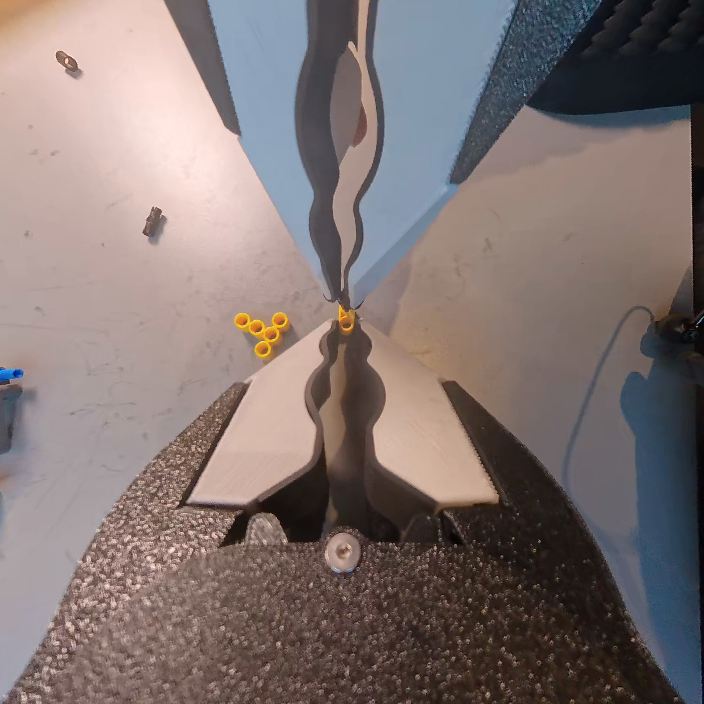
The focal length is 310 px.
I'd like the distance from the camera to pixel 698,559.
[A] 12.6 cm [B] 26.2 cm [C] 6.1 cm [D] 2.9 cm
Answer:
[A]
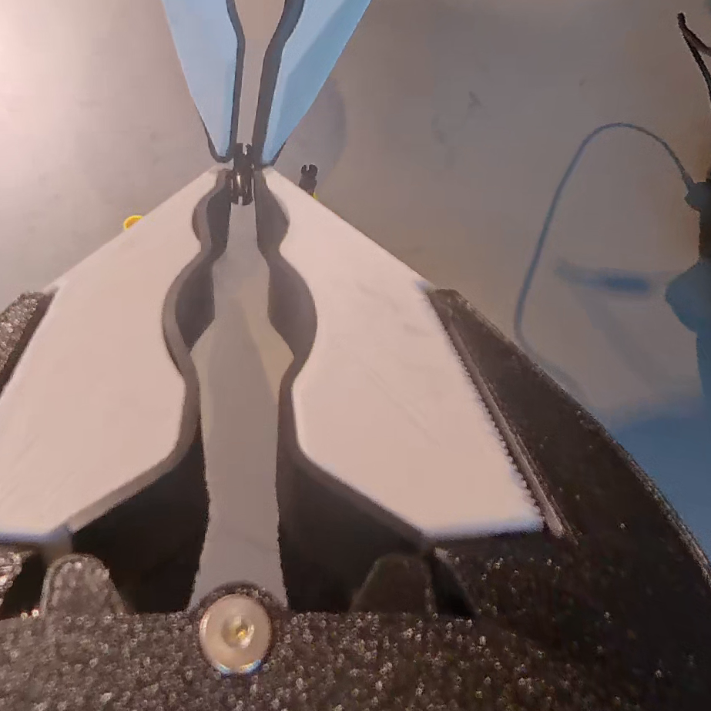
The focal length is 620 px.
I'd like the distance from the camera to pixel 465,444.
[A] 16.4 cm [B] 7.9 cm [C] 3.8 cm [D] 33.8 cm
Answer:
[B]
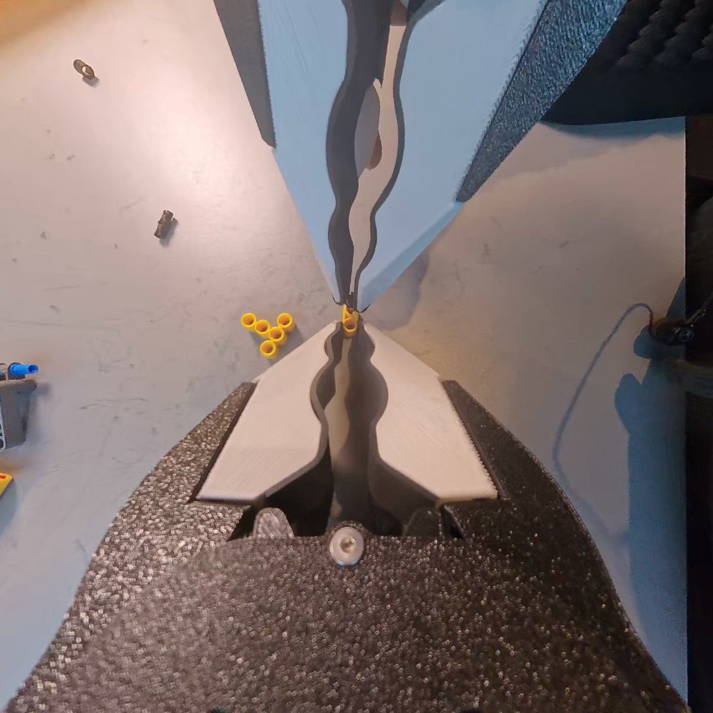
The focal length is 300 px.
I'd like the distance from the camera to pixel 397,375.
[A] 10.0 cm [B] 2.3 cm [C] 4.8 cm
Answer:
[A]
